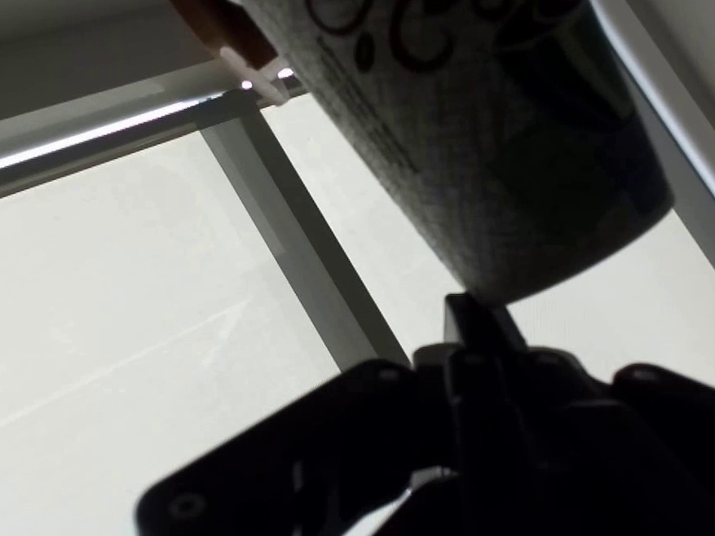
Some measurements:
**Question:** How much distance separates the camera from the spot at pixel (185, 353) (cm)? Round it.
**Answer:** That's 83 centimetres.

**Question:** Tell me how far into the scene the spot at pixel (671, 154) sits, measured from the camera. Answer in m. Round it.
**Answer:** Somewhere near 1.26 metres.

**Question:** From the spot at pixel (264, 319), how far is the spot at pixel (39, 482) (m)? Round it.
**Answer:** Straight line: 0.35 metres.

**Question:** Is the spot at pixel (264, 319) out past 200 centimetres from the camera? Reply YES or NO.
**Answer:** NO.

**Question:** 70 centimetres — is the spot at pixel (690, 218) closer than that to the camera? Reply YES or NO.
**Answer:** NO.

